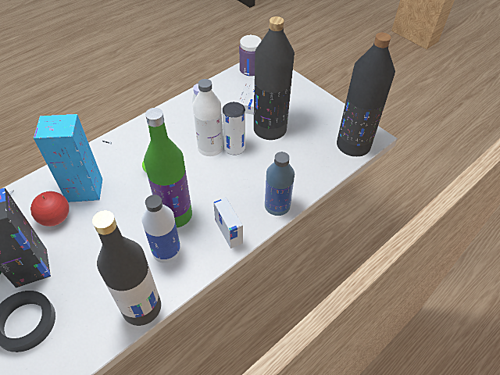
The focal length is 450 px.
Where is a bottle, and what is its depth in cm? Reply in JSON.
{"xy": [366, 98], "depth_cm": 97.5}
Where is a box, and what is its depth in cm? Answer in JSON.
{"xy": [69, 157], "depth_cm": 90.9}
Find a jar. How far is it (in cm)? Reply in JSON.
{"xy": [248, 54], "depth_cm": 124.9}
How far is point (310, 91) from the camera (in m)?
1.27
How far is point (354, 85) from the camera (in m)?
0.98
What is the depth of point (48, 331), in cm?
83.1
